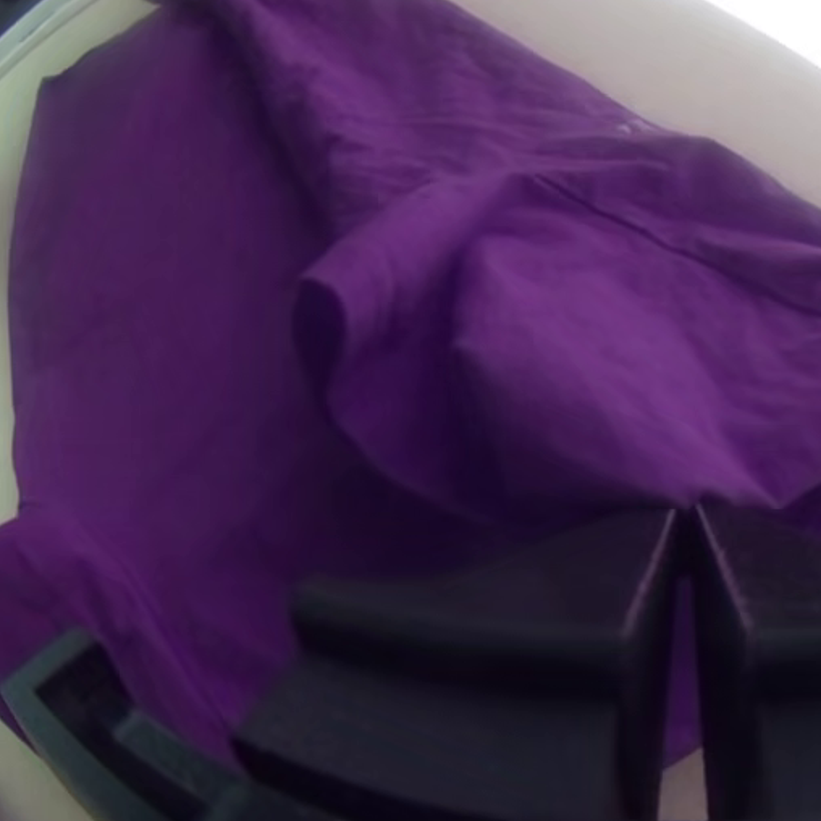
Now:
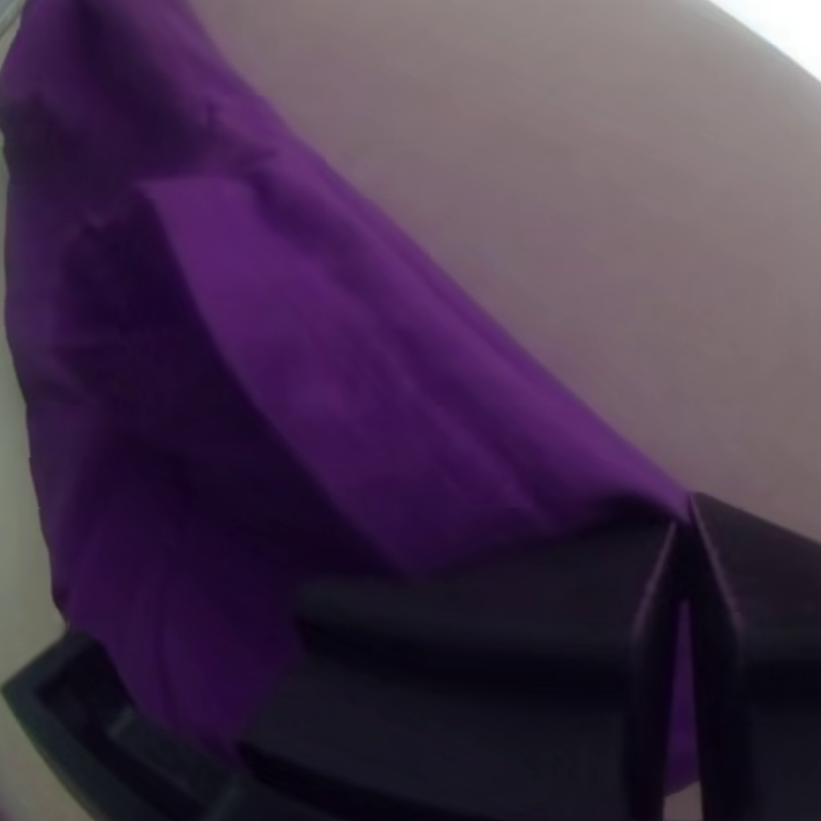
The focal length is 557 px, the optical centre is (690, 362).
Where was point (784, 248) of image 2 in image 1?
out of view
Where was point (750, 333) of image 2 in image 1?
out of view
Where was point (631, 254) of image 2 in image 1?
out of view
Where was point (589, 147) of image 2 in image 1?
[783, 124]
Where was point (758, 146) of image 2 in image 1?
out of view
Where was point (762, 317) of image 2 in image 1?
out of view
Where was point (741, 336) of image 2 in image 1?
out of view
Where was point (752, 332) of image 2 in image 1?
out of view
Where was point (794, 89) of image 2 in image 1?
out of view
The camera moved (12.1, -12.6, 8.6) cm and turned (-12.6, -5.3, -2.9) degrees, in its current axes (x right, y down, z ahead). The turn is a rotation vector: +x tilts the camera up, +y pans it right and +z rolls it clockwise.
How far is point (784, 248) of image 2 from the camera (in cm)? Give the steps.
Match in image 1: out of view, so can't triangulate
Depth by eye ≈ 17.4 cm
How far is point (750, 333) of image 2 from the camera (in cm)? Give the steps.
Match in image 1: out of view, so can't triangulate
Depth by eye ≈ 16.4 cm
